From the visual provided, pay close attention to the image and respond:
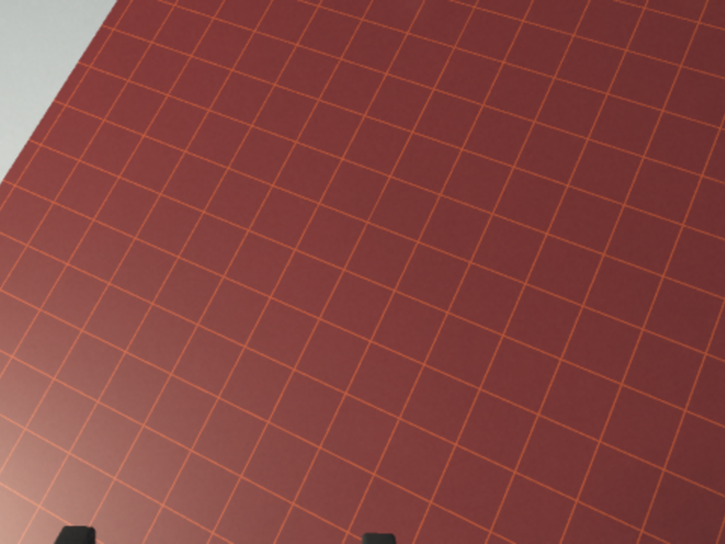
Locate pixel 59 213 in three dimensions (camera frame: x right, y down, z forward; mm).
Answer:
(-141, -27, 351)

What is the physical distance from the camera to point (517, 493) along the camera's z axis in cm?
28.9

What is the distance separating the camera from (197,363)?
31.9 cm

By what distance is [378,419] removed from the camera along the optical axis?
30.3cm

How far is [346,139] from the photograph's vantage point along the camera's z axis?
0.347 metres

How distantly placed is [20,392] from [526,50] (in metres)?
0.269

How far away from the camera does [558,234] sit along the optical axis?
0.321 metres

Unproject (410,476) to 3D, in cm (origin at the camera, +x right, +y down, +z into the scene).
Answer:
(1.8, 7.8, 29.5)

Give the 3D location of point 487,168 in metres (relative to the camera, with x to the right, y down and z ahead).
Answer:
(0.053, -0.044, 0.334)

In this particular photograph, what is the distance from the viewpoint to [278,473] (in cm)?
30.0

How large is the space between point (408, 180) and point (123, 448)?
0.164 m

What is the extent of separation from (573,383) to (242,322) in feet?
0.441

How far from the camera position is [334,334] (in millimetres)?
317

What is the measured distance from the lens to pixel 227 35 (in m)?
0.374

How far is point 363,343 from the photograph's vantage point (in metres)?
0.314

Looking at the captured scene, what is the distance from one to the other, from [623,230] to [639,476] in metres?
0.097
